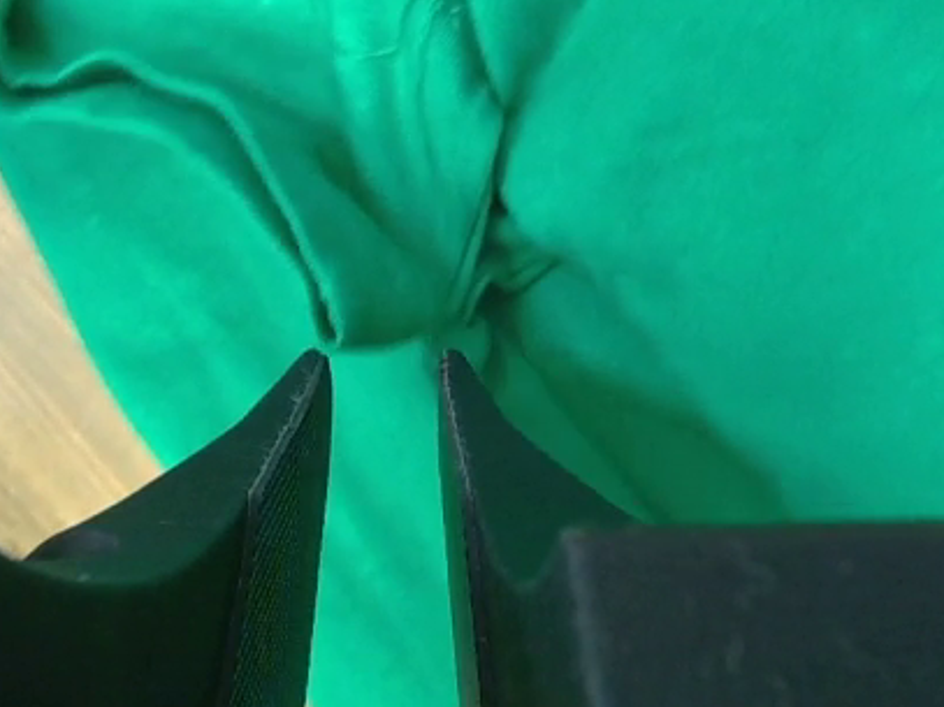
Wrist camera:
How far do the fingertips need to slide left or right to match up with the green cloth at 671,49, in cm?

My estimate is 5 cm right.

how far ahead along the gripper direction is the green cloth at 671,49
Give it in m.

I'd say 0.03 m.

